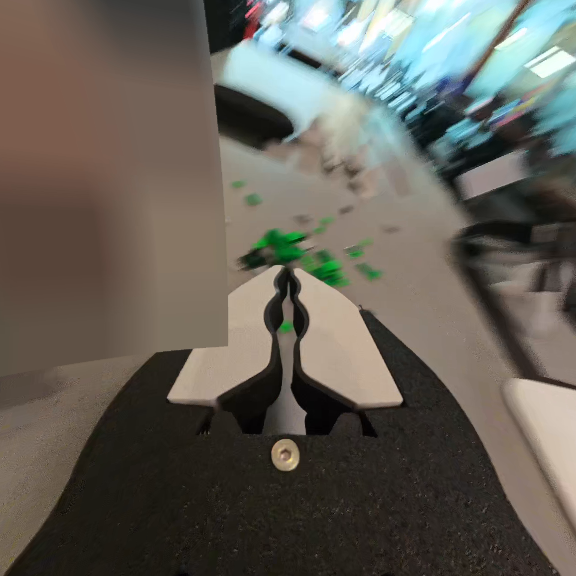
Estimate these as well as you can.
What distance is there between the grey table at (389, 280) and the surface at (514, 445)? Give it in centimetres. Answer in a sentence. The direct distance between the grey table at (389, 280) and the surface at (514, 445) works out to 17 centimeters.
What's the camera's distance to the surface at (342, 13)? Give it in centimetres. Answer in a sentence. The surface at (342, 13) lies at roughly 378 centimeters from the camera.
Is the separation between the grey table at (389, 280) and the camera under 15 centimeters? no
